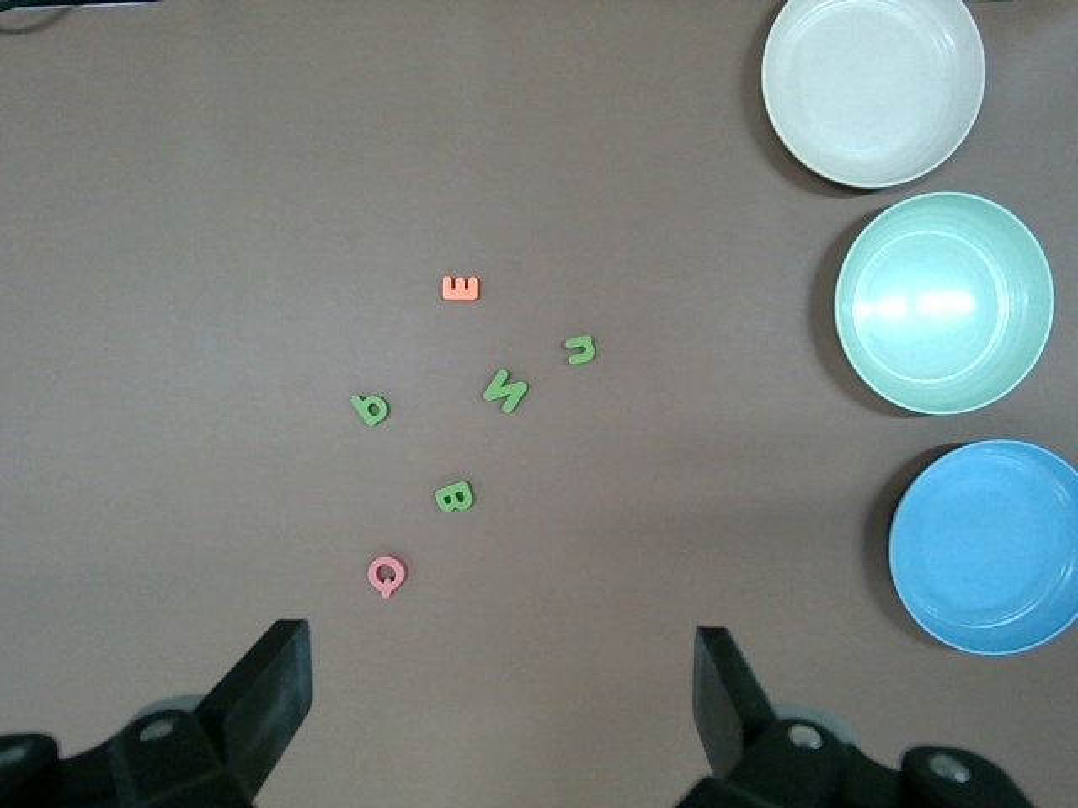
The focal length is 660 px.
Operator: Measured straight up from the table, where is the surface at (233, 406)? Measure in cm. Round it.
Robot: 0 cm
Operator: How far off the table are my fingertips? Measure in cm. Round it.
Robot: 44 cm
